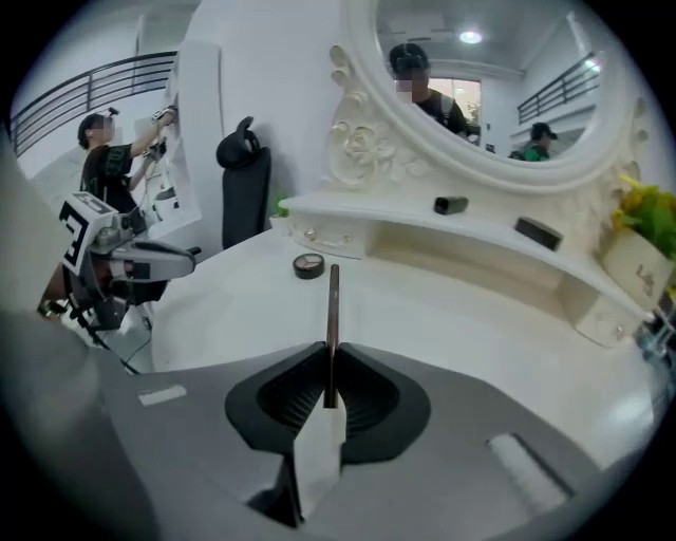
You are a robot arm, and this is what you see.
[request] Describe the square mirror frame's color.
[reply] The frame is white, but it's curved, not square.
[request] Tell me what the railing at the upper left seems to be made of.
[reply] Black-painted metal
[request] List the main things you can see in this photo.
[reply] There is a gripper holding a thin brown stick, a white dressing table with a mirror, a small round dark item, two small dark objects on a shelf, a potted plant with yellow flowers, a black chair and people in dark clothes.
[request] Please tell me the depth of the dark tube seen at x=451, y=204 as seen from the camera. (Unit: millimeters) Roughly is fine. Number only.
[reply] 171
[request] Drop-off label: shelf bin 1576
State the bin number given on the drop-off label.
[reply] Bin 1576
